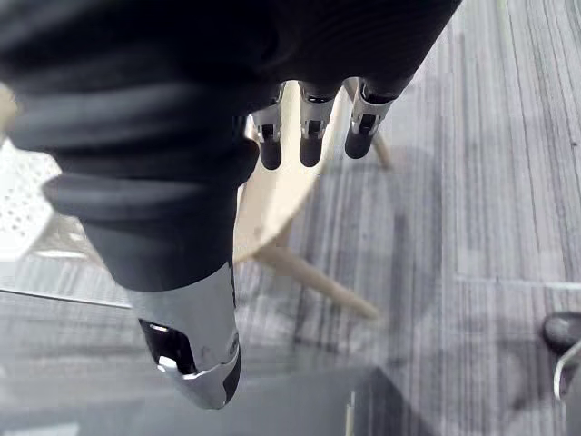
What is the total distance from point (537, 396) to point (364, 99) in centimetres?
55.2

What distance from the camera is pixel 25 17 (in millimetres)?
36

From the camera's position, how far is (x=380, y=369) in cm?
53.0

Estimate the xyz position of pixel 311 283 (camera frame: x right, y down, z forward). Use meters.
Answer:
(0.038, 0.072, 0.354)

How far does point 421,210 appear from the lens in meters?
0.588

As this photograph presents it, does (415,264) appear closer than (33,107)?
No

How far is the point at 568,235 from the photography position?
44.9 cm

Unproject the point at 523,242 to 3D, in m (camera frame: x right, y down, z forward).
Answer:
(0.423, 0.026, 0.479)

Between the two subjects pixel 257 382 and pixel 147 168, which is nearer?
pixel 147 168

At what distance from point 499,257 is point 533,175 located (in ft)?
0.545

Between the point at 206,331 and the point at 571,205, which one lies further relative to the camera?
the point at 571,205

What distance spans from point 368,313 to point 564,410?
0.313m

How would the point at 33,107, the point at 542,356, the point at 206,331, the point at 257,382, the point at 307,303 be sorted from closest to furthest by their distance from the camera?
the point at 33,107 → the point at 206,331 → the point at 257,382 → the point at 542,356 → the point at 307,303

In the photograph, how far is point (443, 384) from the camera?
1.554ft

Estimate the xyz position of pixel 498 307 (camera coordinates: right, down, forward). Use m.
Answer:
(0.371, 0.136, 0.469)

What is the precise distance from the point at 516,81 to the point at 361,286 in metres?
0.540

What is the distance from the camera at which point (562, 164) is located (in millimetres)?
482

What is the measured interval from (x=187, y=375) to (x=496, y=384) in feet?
1.853

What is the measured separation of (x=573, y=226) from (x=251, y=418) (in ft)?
1.896

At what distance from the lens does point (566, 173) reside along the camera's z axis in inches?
18.69

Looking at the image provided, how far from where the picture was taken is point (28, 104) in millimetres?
42

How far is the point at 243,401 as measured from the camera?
22.7 centimetres

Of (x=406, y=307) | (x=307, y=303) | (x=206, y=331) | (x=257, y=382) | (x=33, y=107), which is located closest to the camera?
(x=33, y=107)
